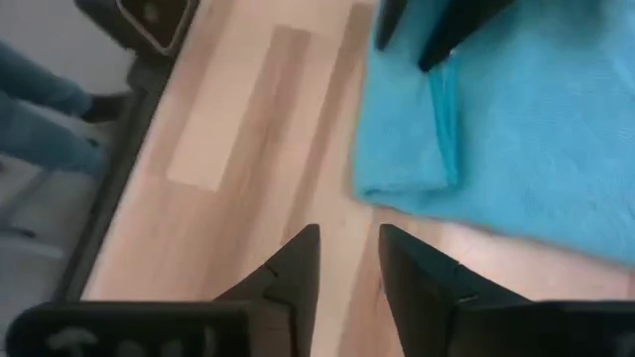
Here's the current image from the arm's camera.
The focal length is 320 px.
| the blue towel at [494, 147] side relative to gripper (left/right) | right |
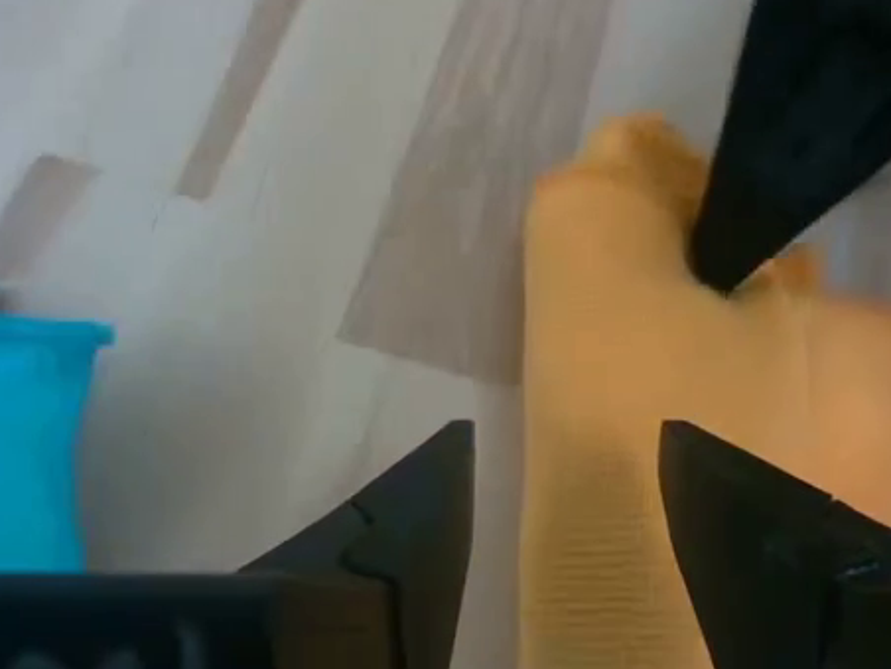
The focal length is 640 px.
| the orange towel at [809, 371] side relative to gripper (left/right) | right |
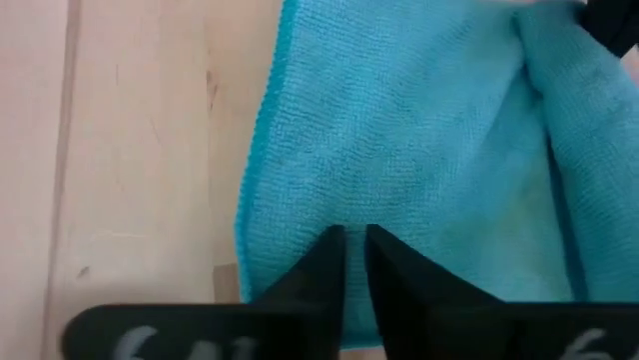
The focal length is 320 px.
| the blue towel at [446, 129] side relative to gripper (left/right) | right |
